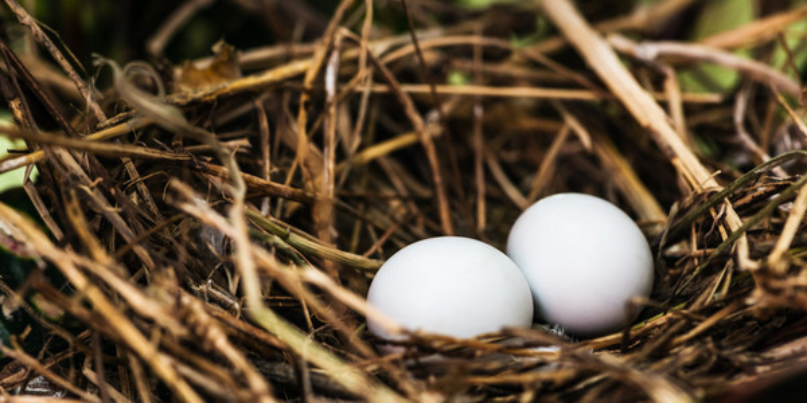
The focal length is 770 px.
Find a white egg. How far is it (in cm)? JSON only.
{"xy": [451, 289], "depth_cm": 14.3}
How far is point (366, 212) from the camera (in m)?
0.192
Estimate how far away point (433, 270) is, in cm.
14.6
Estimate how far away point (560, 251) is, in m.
0.158
